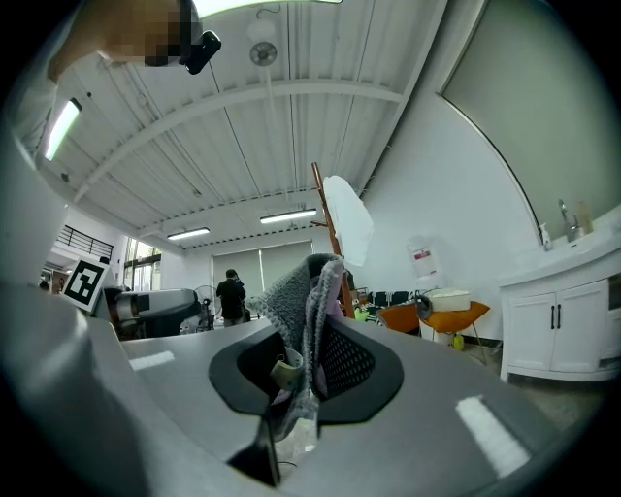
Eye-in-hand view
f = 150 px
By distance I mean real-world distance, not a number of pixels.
[request] dist the spot at (245, 156) to the spot at (334, 131)? No need to be exact. Reply in plain English.
[reply] ~126cm
[request] How far off is the spot at (259, 136) from whoever took this picture? No need to be exact. Reply in plain English.
[reply] Roughly 155cm.
[request] How far does the spot at (209, 196) lie from the point of view of this shot? No need to be exact. Reply in plain English.
[reply] I'd say 234cm.
